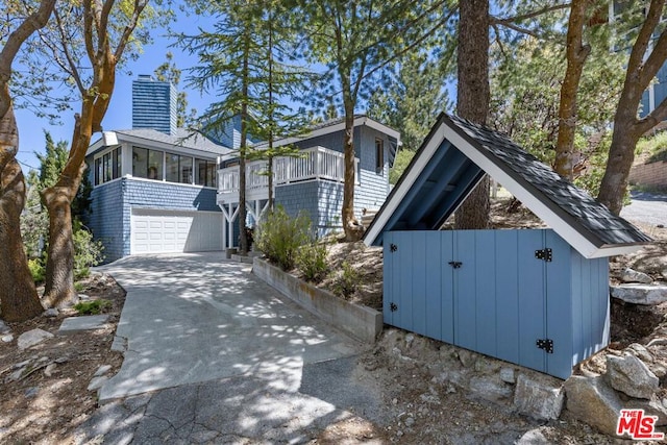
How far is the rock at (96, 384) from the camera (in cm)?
358.8
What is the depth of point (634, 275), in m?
4.05
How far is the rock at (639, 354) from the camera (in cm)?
295.5
